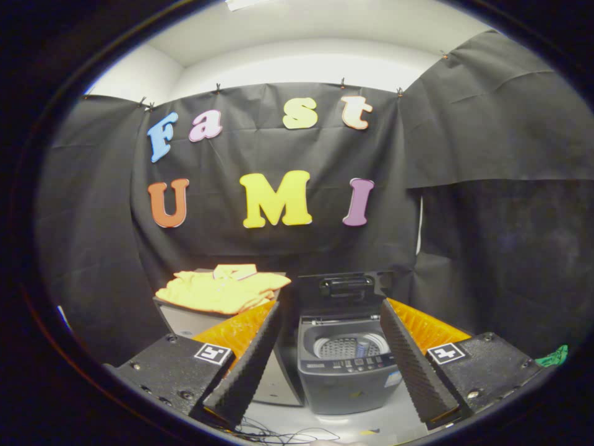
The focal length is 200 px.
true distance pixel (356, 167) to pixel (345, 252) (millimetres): 548
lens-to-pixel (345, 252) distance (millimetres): 1117
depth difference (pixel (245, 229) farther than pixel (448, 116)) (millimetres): 518
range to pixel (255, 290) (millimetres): 560
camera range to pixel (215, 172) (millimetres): 1014
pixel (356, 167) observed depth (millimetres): 1020
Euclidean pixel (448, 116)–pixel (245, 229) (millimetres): 1141
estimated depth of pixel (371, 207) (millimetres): 1076
